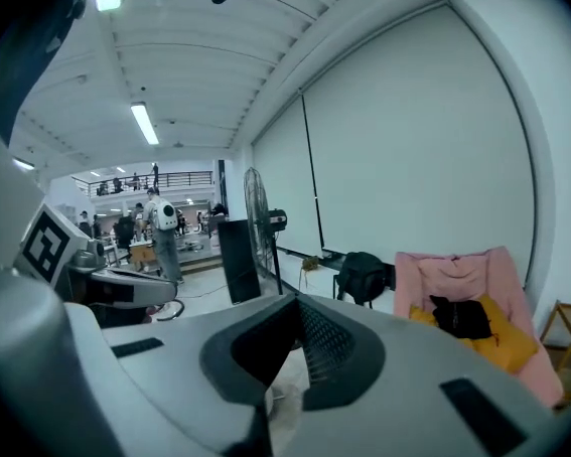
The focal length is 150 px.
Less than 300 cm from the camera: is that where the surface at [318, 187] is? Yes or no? yes
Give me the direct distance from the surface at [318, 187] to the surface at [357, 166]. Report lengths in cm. 53 cm
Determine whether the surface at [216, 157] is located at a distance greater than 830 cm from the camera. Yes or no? no
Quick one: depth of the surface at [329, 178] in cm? 146 cm
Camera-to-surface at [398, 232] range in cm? 95 cm
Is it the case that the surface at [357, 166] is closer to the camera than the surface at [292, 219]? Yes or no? yes
